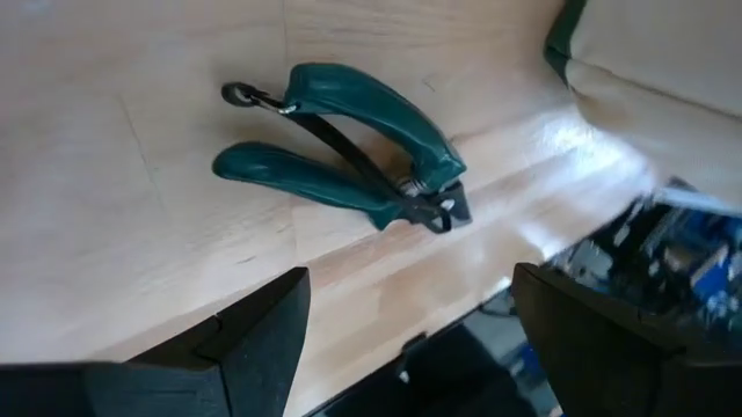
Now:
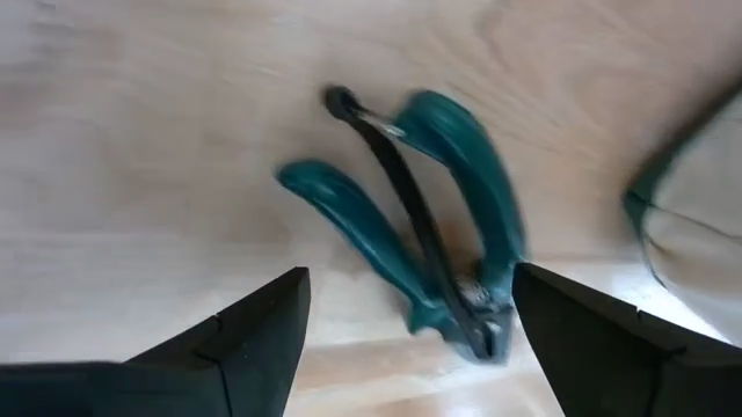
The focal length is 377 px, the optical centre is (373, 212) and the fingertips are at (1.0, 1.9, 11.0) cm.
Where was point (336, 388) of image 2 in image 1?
[341, 280]
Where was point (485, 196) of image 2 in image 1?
[387, 128]
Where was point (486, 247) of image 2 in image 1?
[411, 154]
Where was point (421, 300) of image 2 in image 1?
[374, 209]
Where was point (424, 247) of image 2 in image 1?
[360, 170]
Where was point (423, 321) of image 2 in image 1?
[386, 218]
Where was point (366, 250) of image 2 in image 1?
[311, 194]
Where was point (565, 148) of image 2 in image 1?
[471, 34]
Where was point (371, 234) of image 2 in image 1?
[311, 180]
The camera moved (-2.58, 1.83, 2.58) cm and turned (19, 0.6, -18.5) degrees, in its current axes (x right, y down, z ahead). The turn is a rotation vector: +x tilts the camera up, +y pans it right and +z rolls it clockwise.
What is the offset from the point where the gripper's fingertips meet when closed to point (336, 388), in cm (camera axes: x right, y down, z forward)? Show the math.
Match in image 1: (341, 280)
Lens distortion: small
Corrected for the turn = (341, 280) rotated by (-19, -0.6, 18.5) degrees = (289, 404)
Shift in x = 289 − 336 = -47 px
Pixels from centre = 289 − 373 = -84 px
Depth = (focal length × move right − pixels from centre × move ahead) / shift = (377 × (-2.58) − (-84) × 2.58) / (-47) = (-972.66 − (-216.72)) / (-47) = -755.94 / (-47) = 16.1 cm
Right of the camera = (x − centre x) × depth / focal length = (336 − 373) × 16.1 / 377 = -1.6 cm
Down from the camera = (y − centre y) × depth / focal length = (388 − 212) × 16.1 / 377 = 7.5 cm
From the fingertips = (right, down, depth) − fingertips = (-1.6, 7.5, 16.1) − (1.0, 1.9, 11.0) = (-2.6, 5.6, 5.1) cm
Is that point where the fingertips would close? no
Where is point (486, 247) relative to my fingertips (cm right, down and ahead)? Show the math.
Match in image 1: (411, 154)
Lens distortion: small
Corrected for the turn = (411, 154) rotated by (-19, -0.6, 18.5) degrees = (404, 293)
Shift in x = 404 − 486 = -82 px
Pixels from centre = 404 − 373 = 31 px
Depth = (focal length × move right − pixels from centre × move ahead) / shift = (377 × (-2.58) − 31 × 2.58) / (-82) = (-972.66 − 79.98) / (-82) = -1052.64 / (-82) = 12.8 cm
Right of the camera = (x − centre x) × depth / focal length = (486 − 373) × 12.8 / 377 = 3.8 cm
Down from the camera = (y − centre y) × depth / focal length = (247 − 212) × 12.8 / 377 = 1.2 cm
From the fingertips = (right, down, depth) − fingertips = (3.8, 1.2, 12.8) − (1.0, 1.9, 11.0) = (2.8, -0.7, 1.8) cm
Is that point where the fingertips would close? no
